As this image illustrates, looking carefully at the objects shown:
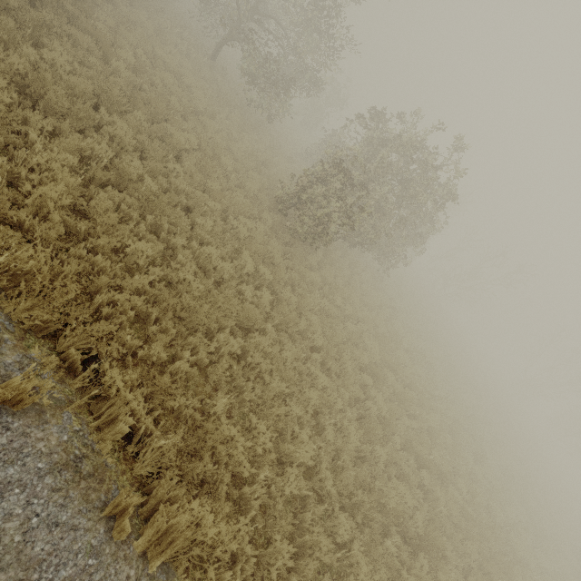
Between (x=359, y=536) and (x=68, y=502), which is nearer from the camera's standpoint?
(x=68, y=502)

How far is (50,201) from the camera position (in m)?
4.55

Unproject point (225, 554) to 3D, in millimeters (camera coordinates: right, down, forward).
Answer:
(-811, 3296, 3631)

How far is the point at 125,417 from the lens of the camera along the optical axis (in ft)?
12.3

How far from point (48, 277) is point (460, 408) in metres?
17.9

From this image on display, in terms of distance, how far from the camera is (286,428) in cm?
595

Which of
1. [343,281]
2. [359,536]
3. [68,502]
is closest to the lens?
[68,502]

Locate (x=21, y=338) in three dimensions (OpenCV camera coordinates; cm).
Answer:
(-318, 56, 343)

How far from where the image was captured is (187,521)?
3.40 metres

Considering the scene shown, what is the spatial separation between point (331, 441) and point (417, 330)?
1467 centimetres

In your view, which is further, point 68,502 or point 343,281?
point 343,281

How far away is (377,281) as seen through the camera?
1878 centimetres

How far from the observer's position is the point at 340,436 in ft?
22.9

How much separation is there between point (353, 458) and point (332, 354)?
8.80 ft

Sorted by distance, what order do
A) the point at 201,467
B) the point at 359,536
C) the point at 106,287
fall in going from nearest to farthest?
the point at 201,467
the point at 106,287
the point at 359,536

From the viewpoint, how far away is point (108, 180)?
6301 mm

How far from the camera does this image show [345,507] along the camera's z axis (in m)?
5.90

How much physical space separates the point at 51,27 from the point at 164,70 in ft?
18.6

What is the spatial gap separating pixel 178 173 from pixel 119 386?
6.43m

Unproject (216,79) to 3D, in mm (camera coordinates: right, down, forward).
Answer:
(-4584, -13078, 18000)

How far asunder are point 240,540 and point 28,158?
6.61 m

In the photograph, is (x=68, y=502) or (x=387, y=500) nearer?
(x=68, y=502)

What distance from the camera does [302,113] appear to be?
32562 millimetres
